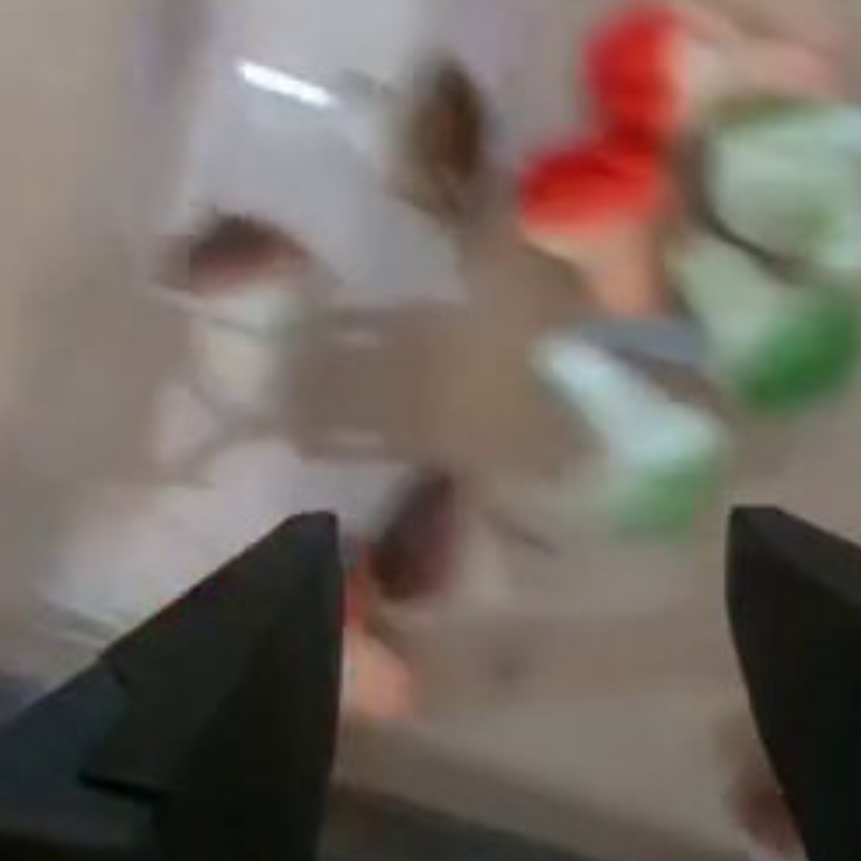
A grasp on the small toy mushroom at (596, 187) requires a jaw opening of about 2.3 centimetres.
